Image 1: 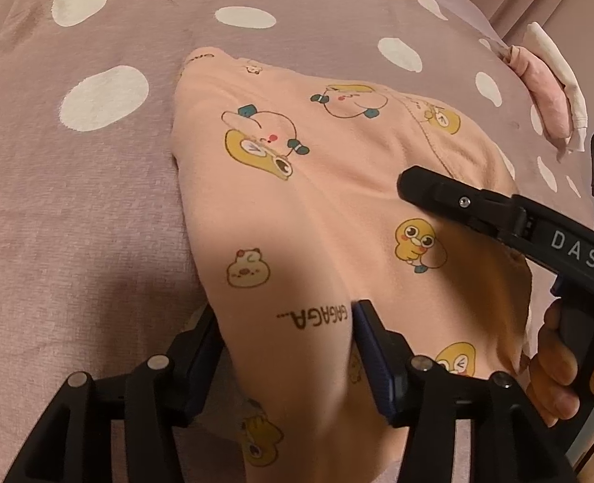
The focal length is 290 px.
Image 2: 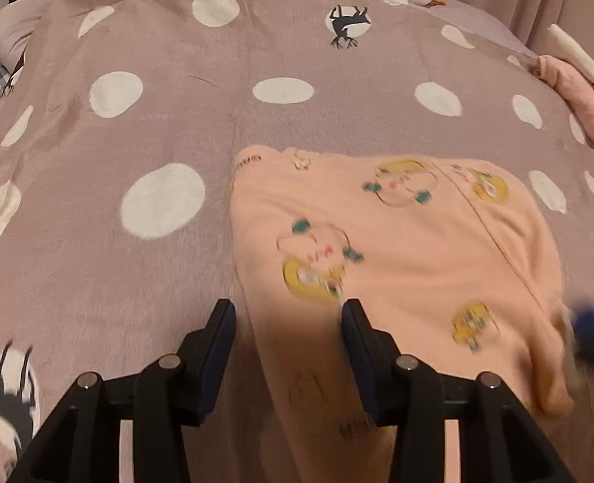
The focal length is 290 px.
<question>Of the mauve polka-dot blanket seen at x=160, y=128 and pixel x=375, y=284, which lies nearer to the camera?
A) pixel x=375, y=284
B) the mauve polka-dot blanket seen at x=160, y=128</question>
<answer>A) pixel x=375, y=284</answer>
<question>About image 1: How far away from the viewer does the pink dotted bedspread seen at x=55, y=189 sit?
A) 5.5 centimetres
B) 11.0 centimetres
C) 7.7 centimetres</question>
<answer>B) 11.0 centimetres</answer>
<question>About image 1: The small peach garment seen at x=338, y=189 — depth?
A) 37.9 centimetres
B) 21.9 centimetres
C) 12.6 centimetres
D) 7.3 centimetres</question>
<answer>C) 12.6 centimetres</answer>
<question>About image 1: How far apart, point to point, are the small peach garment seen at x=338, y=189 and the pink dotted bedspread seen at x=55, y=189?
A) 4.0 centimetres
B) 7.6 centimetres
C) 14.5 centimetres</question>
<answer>C) 14.5 centimetres</answer>
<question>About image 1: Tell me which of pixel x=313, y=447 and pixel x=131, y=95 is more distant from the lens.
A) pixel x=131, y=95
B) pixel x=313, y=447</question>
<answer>A) pixel x=131, y=95</answer>
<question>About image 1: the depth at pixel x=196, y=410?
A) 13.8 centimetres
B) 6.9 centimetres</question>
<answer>B) 6.9 centimetres</answer>
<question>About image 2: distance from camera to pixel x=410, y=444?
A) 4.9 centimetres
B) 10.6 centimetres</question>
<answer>A) 4.9 centimetres</answer>
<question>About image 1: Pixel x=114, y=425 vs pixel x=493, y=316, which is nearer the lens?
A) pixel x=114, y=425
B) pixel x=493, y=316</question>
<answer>A) pixel x=114, y=425</answer>
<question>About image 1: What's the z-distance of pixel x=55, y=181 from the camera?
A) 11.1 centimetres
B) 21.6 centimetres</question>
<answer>A) 11.1 centimetres</answer>
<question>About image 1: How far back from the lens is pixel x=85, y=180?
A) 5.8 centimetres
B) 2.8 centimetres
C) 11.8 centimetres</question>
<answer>C) 11.8 centimetres</answer>
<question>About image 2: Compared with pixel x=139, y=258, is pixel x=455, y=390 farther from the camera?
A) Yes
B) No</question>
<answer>B) No</answer>
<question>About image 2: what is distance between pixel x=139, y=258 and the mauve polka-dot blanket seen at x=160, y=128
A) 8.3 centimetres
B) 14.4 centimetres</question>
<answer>B) 14.4 centimetres</answer>
